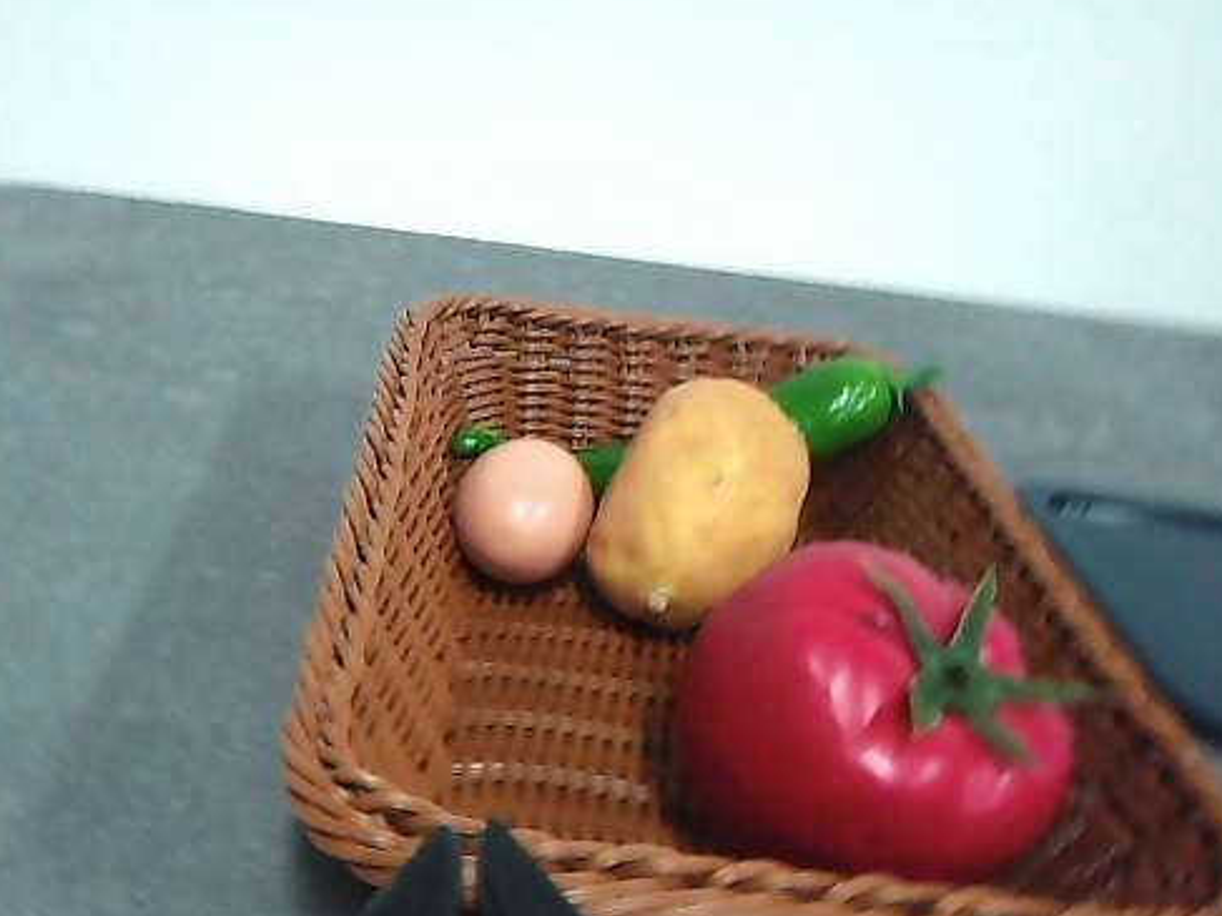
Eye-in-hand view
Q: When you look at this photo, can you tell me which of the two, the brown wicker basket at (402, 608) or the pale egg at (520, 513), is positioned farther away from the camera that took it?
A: pale egg
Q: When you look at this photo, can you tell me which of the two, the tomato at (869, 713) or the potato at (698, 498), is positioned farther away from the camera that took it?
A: potato
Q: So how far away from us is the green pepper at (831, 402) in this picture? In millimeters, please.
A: 402
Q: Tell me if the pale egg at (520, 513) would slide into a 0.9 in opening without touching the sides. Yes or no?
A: No
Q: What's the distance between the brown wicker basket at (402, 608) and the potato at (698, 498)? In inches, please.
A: 3.6
